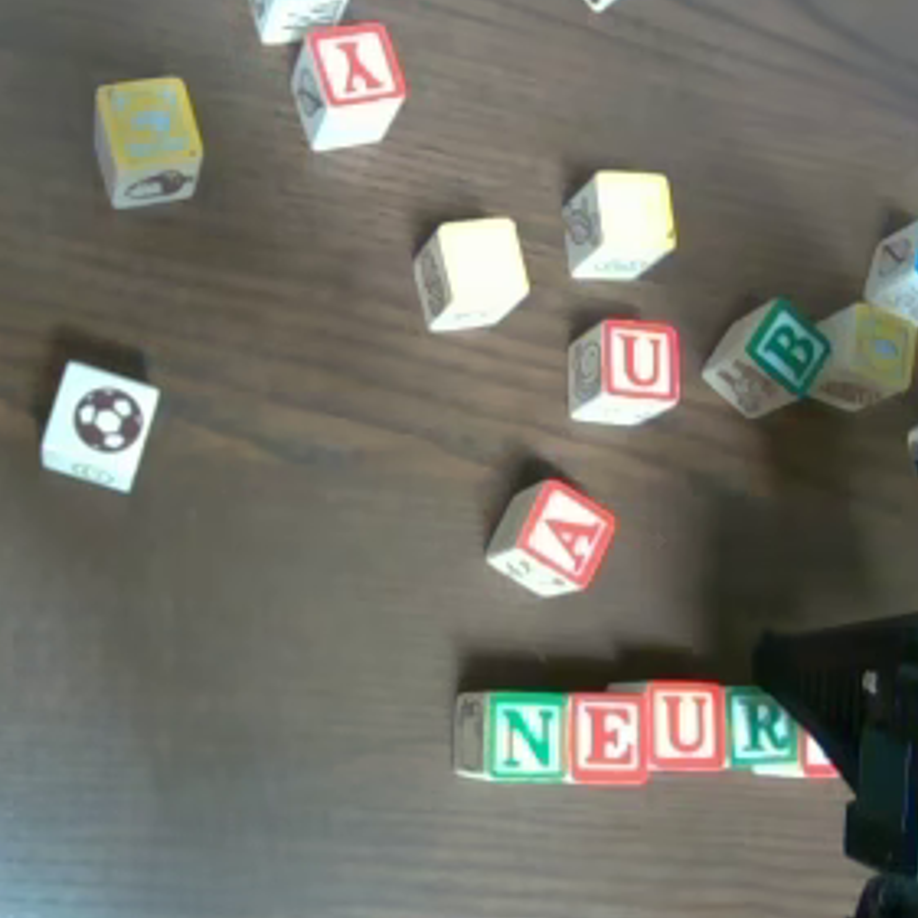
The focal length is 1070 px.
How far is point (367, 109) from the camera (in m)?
0.382
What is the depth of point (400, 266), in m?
0.405
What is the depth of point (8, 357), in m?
0.364
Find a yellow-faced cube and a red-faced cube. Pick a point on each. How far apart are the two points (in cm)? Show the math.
Yellow-faced cube: at (148, 138), depth ≈ 35.5 cm
Red-faced cube: at (628, 351), depth ≈ 38.9 cm
Gap across the image ≈ 18.2 cm
Depth gap = 38.9 - 35.5 = 3.4 cm
Distance = √(gap across the image² + depth gap²) = √(18.2² + 3.4²) = 18.5 cm
